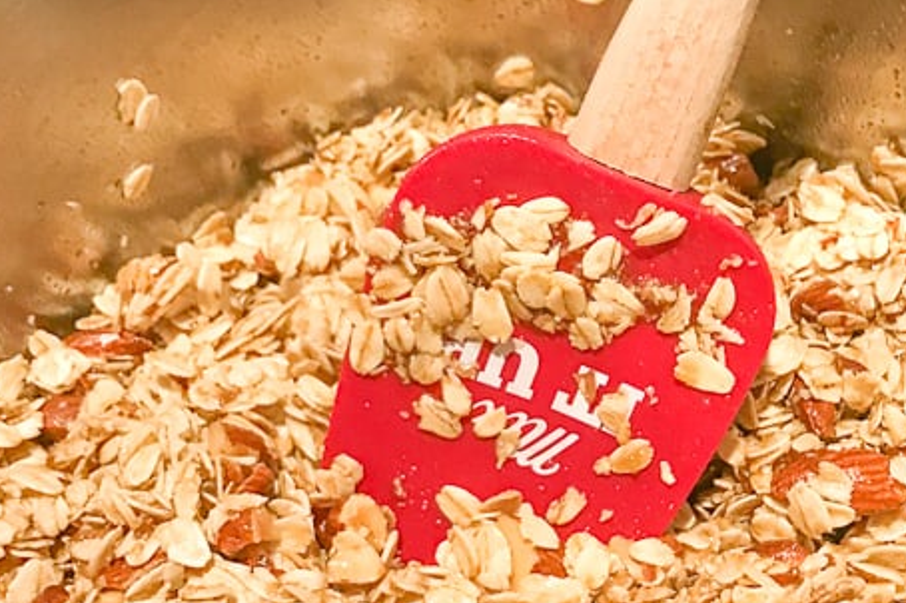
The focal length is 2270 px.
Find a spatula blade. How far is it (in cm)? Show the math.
Position in the image: (555, 358)
Edge pixels: (400, 550), (691, 198)
Size in the image = sqrt((691 - 400)**2 + (550 - 198)**2) = 457 px
Actual size ~ 7.0 cm
Depth = focal length * actual size / size in the image = 2270 * 7.0 / 457 = 34.8 cm
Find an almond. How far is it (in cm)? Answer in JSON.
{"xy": [855, 468], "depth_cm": 34.9}
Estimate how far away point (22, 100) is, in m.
0.354
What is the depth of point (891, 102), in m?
0.374
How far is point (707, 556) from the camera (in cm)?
34.8
